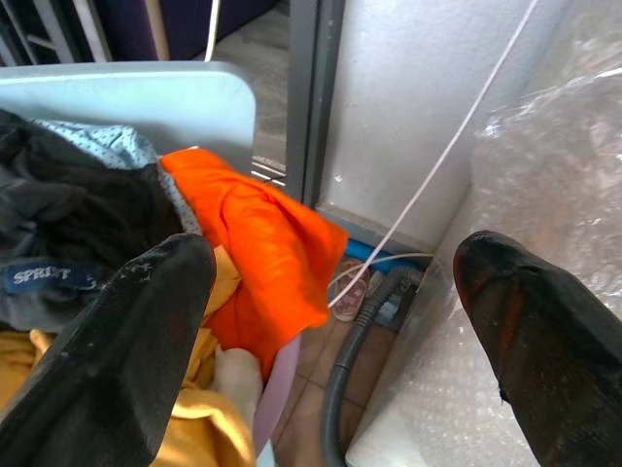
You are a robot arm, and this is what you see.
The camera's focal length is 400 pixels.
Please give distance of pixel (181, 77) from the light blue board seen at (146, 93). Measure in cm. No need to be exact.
Around 4 cm.

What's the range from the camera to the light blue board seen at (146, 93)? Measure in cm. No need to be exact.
Looks like 36 cm.

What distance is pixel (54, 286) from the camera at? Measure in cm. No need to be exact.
24 cm.

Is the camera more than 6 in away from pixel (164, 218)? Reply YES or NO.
YES

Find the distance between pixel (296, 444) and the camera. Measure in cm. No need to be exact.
It's about 80 cm away.

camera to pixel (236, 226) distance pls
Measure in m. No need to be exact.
It's 0.31 m away.

